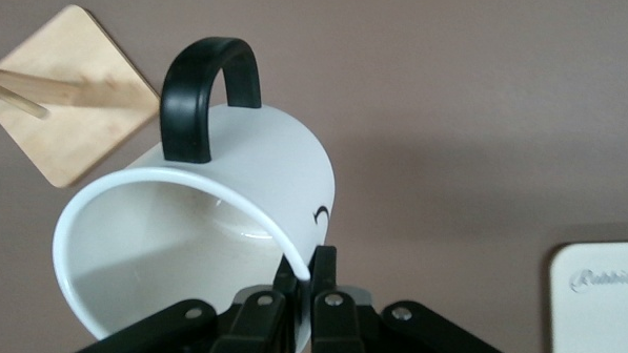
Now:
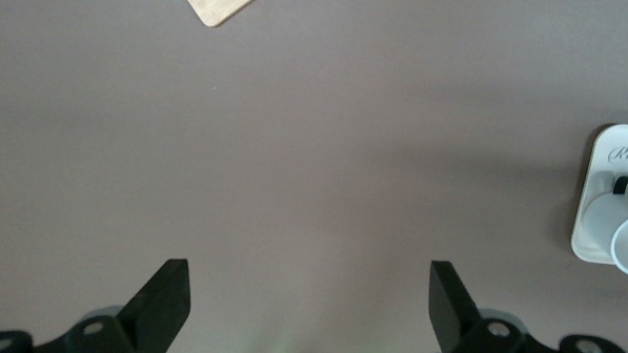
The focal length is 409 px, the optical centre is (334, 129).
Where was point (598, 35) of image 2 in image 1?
[522, 143]
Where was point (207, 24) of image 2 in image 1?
[56, 185]
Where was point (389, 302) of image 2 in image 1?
out of view
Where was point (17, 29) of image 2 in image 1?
out of view
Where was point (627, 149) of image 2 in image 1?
[590, 272]
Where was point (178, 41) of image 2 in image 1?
[20, 209]
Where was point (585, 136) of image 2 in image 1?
[536, 261]
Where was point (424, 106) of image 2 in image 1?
[337, 253]
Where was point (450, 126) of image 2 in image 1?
[374, 274]
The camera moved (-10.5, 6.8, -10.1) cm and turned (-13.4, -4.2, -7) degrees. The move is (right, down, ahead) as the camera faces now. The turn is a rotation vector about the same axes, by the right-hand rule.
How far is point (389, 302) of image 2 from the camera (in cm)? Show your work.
Same point in image 1: out of view, so can't triangulate
Depth by eye ≈ 68.5 cm
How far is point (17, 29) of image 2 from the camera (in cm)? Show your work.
Same point in image 1: out of view, so can't triangulate
Depth by eye ≈ 62.7 cm
